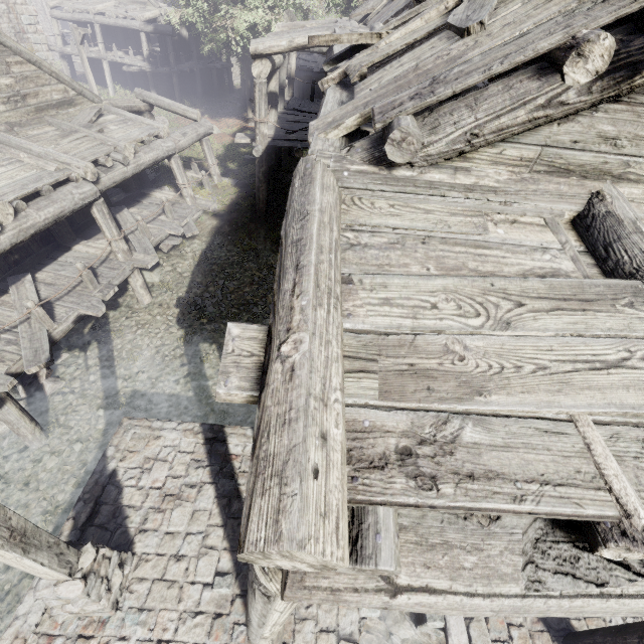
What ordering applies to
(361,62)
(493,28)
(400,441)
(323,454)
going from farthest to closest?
(361,62) > (493,28) > (400,441) > (323,454)

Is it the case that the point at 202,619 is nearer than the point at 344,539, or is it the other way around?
the point at 344,539

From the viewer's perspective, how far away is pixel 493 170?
242 centimetres

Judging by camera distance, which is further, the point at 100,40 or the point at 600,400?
the point at 100,40

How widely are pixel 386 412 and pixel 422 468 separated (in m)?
0.28

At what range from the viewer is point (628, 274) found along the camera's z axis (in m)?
2.06

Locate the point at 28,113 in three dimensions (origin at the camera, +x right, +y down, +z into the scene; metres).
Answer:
(-7.98, -5.68, 8.77)

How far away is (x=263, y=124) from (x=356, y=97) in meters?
9.13

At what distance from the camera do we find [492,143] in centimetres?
224

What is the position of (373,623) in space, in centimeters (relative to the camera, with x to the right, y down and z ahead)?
(90, 524, 560)

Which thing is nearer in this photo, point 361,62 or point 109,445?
point 361,62

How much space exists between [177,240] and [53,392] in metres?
5.98

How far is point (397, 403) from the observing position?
1.55 metres

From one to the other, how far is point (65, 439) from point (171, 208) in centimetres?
788

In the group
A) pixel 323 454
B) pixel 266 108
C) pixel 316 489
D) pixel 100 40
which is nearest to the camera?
pixel 316 489

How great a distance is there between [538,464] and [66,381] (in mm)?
11008

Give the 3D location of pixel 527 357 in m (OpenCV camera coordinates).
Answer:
(1.08, 0.19, 1.69)

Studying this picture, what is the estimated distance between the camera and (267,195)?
12.5 metres

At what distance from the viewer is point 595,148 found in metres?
2.28

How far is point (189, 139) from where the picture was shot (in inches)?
470

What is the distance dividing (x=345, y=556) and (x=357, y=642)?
5327 millimetres

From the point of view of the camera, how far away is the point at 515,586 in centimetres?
141

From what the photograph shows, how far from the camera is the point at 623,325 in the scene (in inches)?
71.2
